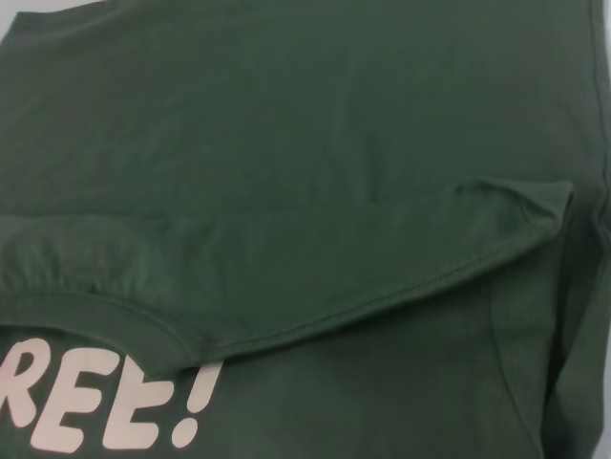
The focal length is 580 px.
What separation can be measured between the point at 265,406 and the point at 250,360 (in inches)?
1.01

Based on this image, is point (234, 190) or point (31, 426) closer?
point (31, 426)

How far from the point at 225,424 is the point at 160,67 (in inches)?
12.18

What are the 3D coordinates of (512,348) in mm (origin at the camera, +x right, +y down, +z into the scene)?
(84, 49, 244)

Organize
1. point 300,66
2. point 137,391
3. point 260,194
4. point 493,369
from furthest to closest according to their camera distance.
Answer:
point 300,66 > point 260,194 > point 137,391 > point 493,369

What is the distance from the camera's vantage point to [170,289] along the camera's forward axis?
321 millimetres

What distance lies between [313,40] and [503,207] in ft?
0.697

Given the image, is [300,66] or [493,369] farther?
[300,66]

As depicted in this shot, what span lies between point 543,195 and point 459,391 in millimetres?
100

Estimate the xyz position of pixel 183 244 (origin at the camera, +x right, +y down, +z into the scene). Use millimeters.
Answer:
(-74, 7, 339)

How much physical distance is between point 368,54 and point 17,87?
1.062 ft

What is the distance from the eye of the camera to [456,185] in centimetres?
30.1

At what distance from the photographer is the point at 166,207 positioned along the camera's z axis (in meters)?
0.363

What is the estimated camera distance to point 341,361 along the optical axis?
0.263 metres

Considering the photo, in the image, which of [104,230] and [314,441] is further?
[104,230]

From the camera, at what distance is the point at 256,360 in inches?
10.88

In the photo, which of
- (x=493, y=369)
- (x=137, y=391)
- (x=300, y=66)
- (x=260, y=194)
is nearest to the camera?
(x=493, y=369)

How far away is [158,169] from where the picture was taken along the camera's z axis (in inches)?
15.27

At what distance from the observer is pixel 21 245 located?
0.383 meters

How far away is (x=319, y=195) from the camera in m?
0.328

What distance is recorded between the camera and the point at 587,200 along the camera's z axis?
27.4cm

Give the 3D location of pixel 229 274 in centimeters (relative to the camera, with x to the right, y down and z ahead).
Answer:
(-4.4, 2.4, 31.4)

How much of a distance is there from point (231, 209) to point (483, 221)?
0.477ft
